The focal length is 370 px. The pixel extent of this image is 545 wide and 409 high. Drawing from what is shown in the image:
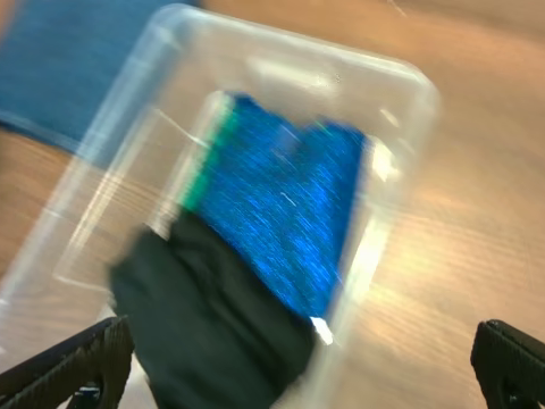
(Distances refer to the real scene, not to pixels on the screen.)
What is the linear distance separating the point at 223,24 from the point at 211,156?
5.51 inches

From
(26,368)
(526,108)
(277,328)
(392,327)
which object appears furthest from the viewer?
(526,108)

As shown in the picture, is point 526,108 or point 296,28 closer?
point 526,108

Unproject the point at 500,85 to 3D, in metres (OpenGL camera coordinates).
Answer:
(0.282, 0.147, -0.432)

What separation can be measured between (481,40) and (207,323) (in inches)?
18.63

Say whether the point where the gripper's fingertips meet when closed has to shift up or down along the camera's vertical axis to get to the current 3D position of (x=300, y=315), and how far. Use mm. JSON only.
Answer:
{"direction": "down", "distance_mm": 75}

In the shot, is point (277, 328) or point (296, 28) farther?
point (296, 28)

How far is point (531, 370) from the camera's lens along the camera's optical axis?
0.07 m

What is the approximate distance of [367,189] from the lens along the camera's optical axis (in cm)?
42.4

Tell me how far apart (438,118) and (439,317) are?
0.767 ft

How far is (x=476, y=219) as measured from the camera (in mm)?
394

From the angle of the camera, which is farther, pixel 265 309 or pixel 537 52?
pixel 537 52

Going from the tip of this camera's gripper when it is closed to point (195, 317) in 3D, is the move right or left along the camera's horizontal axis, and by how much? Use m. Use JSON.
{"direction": "left", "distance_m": 0.074}

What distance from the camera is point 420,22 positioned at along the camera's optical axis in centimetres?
47.7

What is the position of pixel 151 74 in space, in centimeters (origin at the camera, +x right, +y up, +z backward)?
(-11.8, 12.8, -37.1)

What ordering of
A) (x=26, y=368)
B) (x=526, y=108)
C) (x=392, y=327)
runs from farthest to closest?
(x=526, y=108) → (x=392, y=327) → (x=26, y=368)

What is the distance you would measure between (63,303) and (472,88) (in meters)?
0.56

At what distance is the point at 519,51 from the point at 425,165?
19.9 centimetres

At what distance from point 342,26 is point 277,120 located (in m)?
0.18

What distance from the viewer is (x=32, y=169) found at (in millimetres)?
519

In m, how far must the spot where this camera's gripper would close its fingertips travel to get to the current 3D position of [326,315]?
0.28

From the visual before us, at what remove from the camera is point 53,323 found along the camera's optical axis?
45.1cm

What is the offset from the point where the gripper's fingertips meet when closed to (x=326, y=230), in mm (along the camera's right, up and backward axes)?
(48, 9, -275)

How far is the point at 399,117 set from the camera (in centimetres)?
37.7

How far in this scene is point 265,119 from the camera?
430mm

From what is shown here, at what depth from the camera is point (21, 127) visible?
1.593 ft

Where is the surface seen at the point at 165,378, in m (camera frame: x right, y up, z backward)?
(-0.092, -0.151, -0.327)
